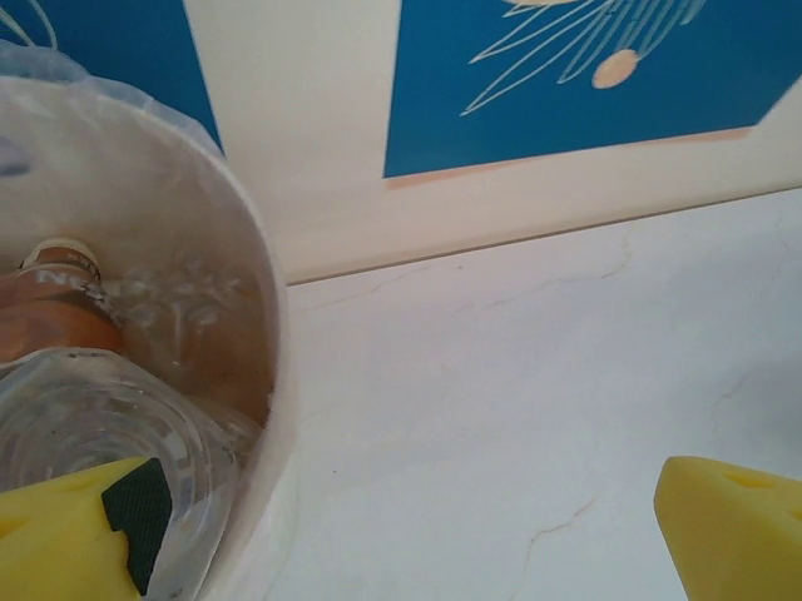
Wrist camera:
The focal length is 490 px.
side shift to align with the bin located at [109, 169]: Left 6.1 inches.
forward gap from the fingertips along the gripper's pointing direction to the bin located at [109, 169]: 7.4 inches.
